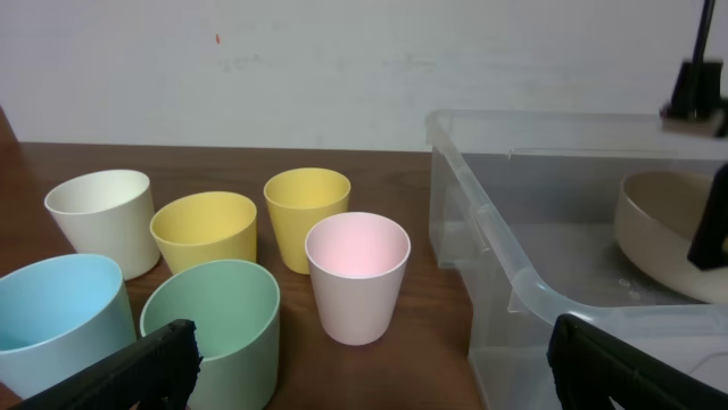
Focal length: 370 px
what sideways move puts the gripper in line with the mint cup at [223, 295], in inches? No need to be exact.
Left by 4 in
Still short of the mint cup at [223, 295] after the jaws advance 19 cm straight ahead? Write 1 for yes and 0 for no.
0
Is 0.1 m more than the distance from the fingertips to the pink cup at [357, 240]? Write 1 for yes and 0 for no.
0
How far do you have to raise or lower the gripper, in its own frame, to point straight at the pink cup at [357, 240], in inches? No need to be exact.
Down by 3 in
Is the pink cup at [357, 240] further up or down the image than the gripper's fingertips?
Up
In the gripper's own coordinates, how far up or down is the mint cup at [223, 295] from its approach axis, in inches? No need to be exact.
Down by 4 in
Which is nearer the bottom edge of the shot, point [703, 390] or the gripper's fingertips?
Point [703, 390]
